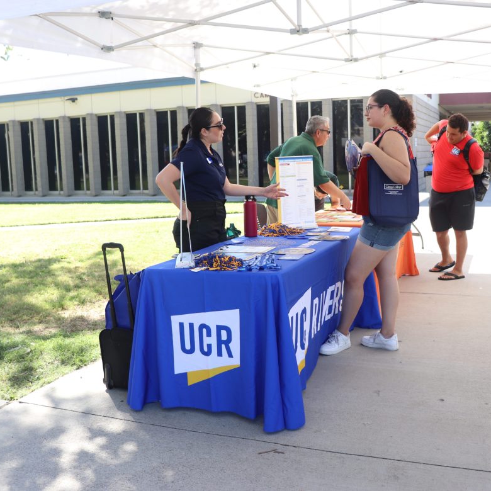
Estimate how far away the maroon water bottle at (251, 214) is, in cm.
437.5
